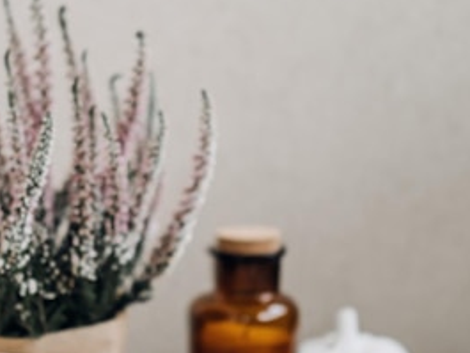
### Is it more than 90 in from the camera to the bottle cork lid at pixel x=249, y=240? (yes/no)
no

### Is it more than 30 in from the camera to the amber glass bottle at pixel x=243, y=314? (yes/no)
yes

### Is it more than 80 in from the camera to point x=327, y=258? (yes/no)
no

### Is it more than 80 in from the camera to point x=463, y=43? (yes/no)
no

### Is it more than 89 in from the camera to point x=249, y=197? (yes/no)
no

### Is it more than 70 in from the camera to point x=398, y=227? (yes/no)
no

